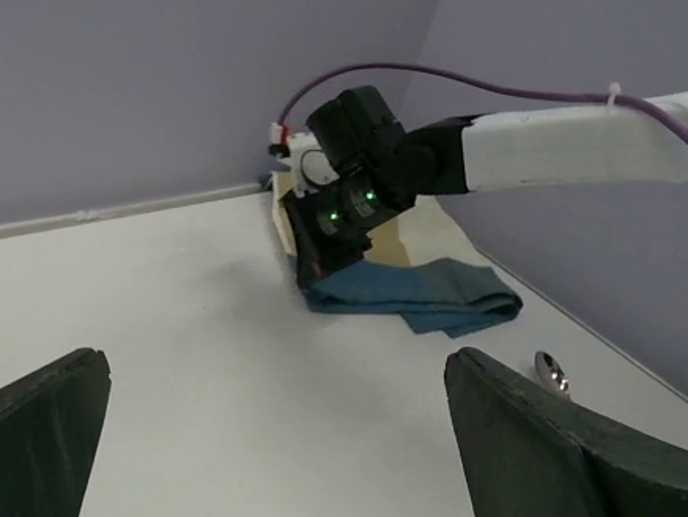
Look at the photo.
Prompt: Verify: the metal spoon at pixel 553,369 has smaller depth from the camera than point 408,33. (yes/no)
Response: Yes

Prompt: What depth does the camera see point 251,87 at in cm? No need to be exact.
Response: 84 cm

Prompt: is point 529,489 behind point 214,330 depth-wise
(yes/no)
Response: No

Prompt: Estimate depth: point 95,153. In cm, please. No need to be exact.
Response: 74 cm

Prompt: depth from camera for point 682,189
In cm, please. No need to be exact.
Response: 79 cm

Prompt: What's the camera's distance to point 153,390 in cm? No need to be exact.
Response: 55 cm

